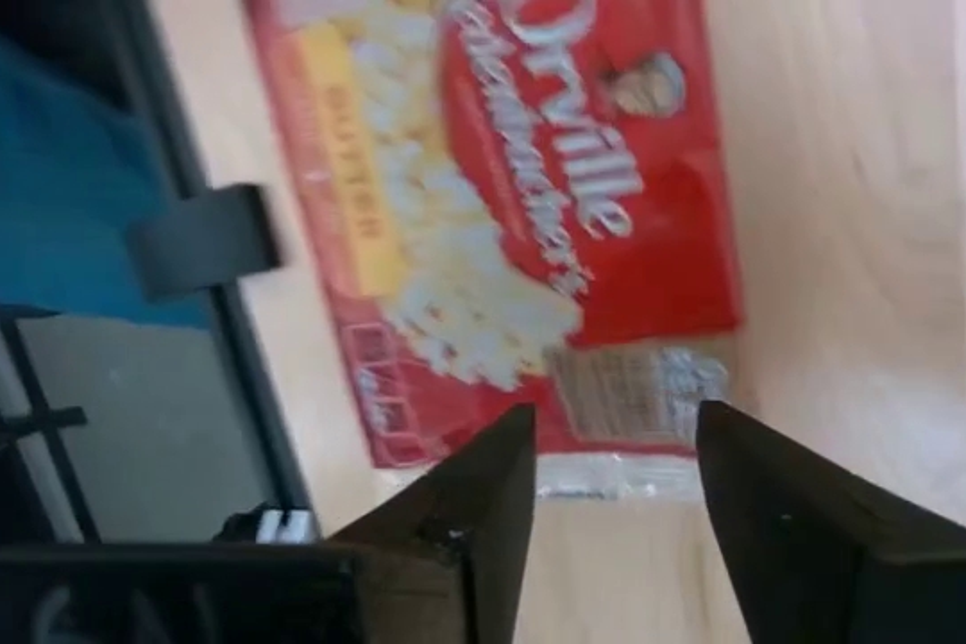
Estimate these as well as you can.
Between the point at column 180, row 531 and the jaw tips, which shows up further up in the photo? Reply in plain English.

The jaw tips are further up in the photo.

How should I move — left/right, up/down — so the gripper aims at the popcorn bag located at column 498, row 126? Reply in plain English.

Shift 0.024 metres left and 0.052 metres up.

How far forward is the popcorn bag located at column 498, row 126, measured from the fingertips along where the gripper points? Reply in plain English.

Roughly 0.038 metres ahead of the tips.

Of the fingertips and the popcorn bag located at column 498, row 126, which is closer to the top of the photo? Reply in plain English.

The popcorn bag located at column 498, row 126 is closer to the top edge than the fingertips.

